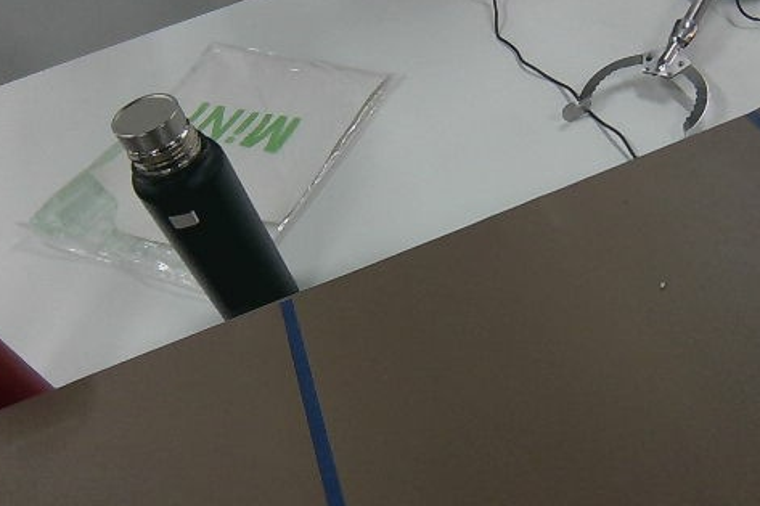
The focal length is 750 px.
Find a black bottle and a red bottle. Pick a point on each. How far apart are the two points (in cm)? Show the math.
Black bottle: pixel (188, 185), depth ≈ 53.8 cm
Red bottle: pixel (5, 379), depth ≈ 57.0 cm
Offset in the image plane ≈ 21.1 cm
Depth offset = 57.0 - 53.8 = 3.2 cm
Distance = √(offset in the image plane² + depth offset²) = √(21.1² + 3.2²) = 21.3 cm
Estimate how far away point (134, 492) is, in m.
0.48
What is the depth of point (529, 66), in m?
0.88
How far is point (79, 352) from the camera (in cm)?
69.9
